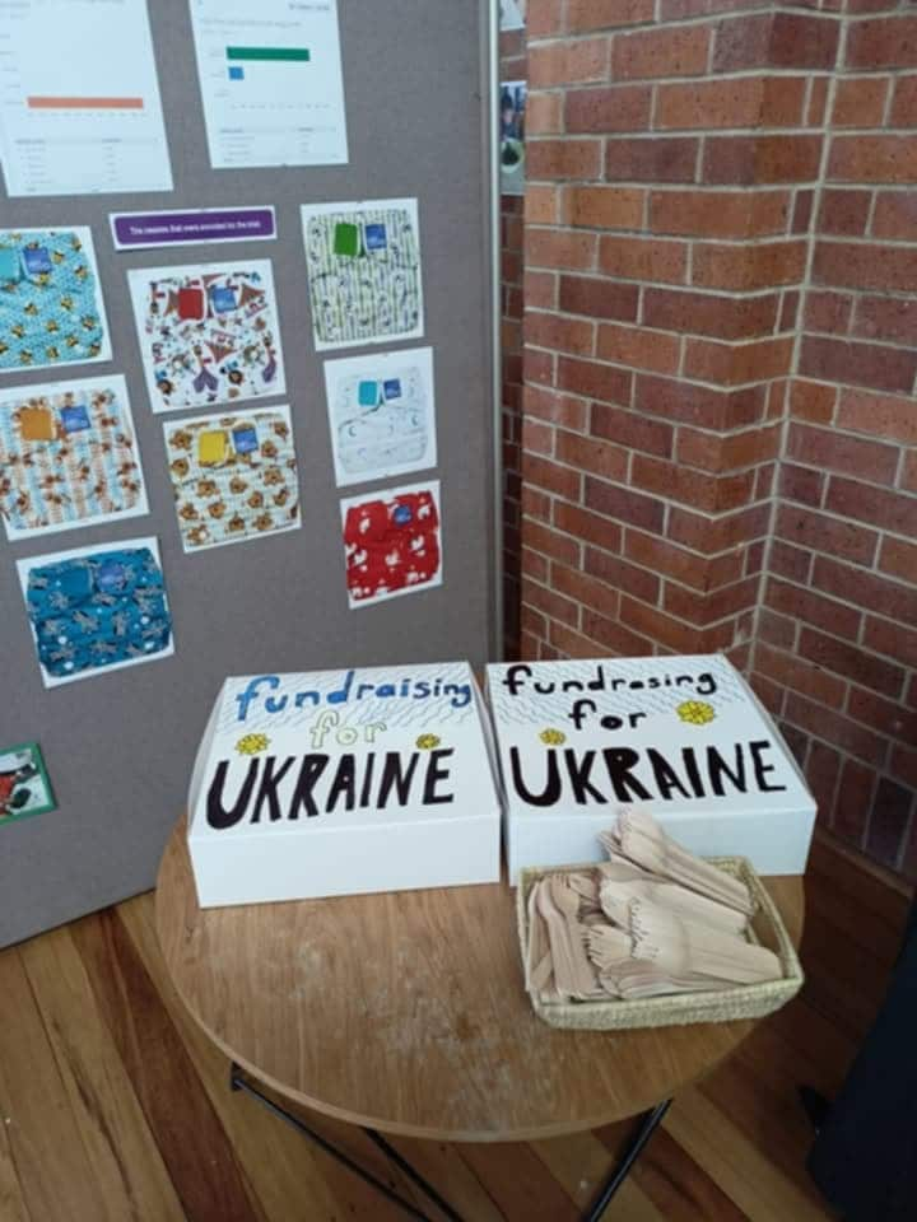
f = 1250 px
**So how far away from us is the white cardboard box at (645, 761) in this picture? Measure in feet.**
4.8 ft.

**Looking at this photo, is the purple label sticker farther from the camera than the woven basket? True or false?**
True.

**What's the camera depth reading for the red brick at (710, 313)? Measure in feet.**
6.0 ft.

**Is the round wooden table at less than 7 ft from the camera? True or false?**
True.

**depth of pixel (238, 586)
Measure in feet.**
6.9 ft.

**how far between the purple label sticker at (191, 227) and the white cardboard box at (645, 761)
Measure in feet.**
3.4 ft.

**what is distance of pixel (831, 619) to the camera
Measure in feet.**
6.5 ft.

**From this vantage point, how far off is pixel (578, 1022)? Measure in feet.**
4.1 ft.

